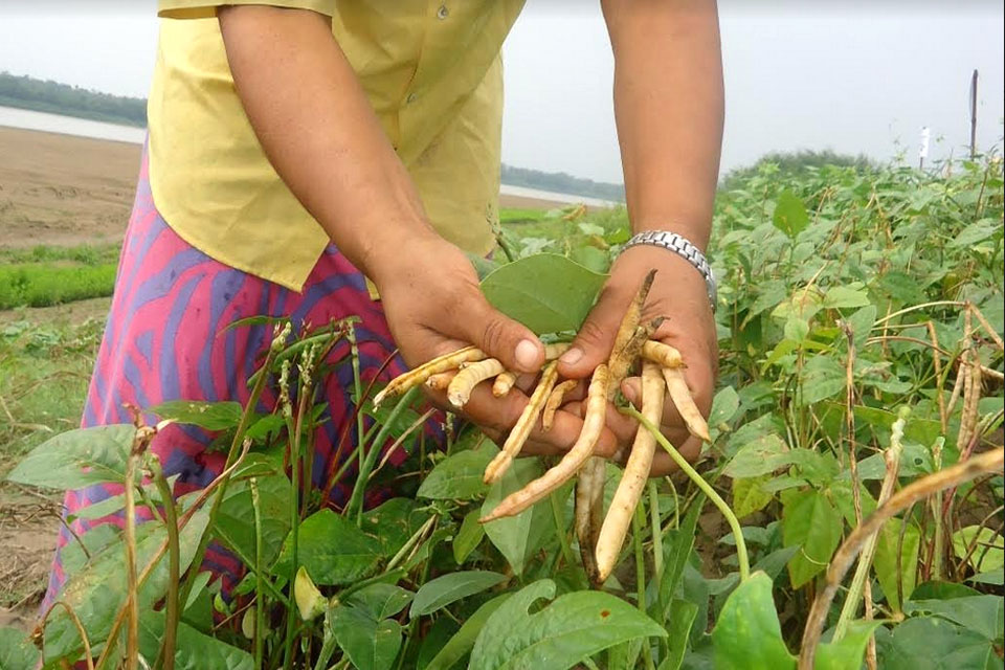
will need to grip the pink patterned skirt, how wide is it
(in meters) Tell me briefly.

The pink patterned skirt: about 0.365m.

What's the straight distance from the silver wristwatch at [680, 251] over to the pink patterned skirt at [216, 358]? (in meters) Tell me briefly.

It's about 0.466m.

How far from the plant stem at [870, 542] is the large green leaf at [112, 586]? (in meters) Tell me briefly.

It comes to 0.443m.

Of the two, the pink patterned skirt and the silver wristwatch, which one is farther back? Tell me briefly.

Probably the pink patterned skirt.

what is distance of the large green leaf at [112, 586] to the camera
(in meters) Tell me briefly.

0.789m from the camera.

